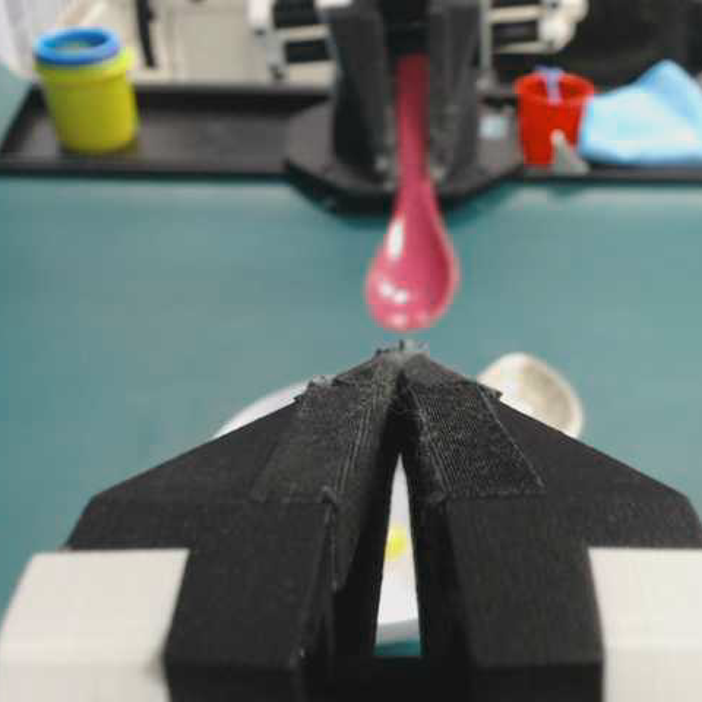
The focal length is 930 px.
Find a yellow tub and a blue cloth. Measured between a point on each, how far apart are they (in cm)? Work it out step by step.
Yellow tub: pixel (85, 88), depth ~ 77.2 cm
Blue cloth: pixel (664, 116), depth ~ 84.7 cm
Offset in the image plane ~ 50.4 cm
Depth offset = 84.7 - 77.2 = 7.5 cm
Total distance = sqrt(offset in the image plane**2 + depth offset**2) = sqrt(50.4**2 + 7.5**2) = 51.0 cm
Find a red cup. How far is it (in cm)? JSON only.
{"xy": [549, 113], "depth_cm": 79.7}
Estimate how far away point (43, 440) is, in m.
0.518
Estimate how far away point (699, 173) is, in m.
0.782
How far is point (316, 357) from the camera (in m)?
0.580
